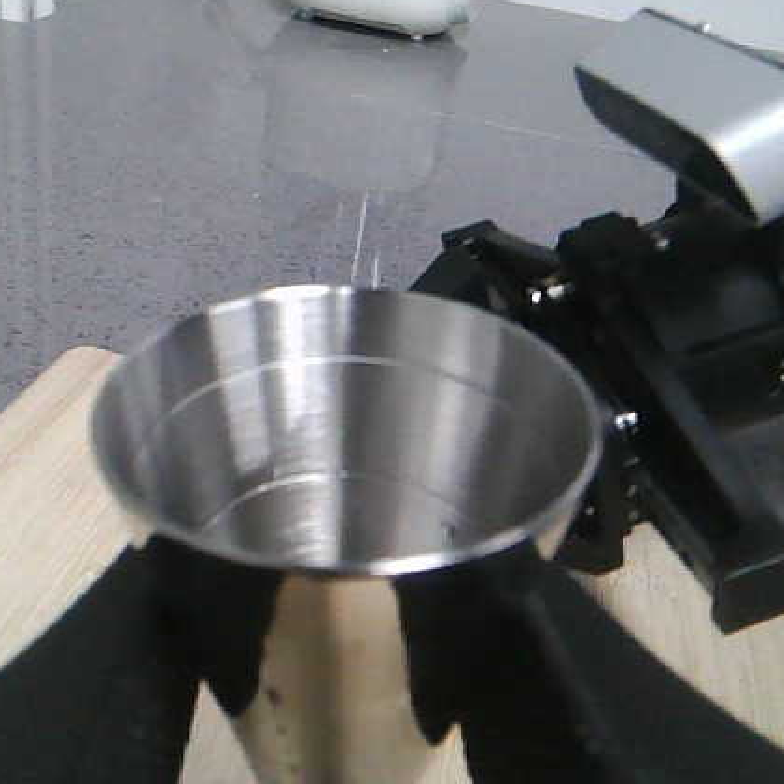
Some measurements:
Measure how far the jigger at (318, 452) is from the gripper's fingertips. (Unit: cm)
1.5

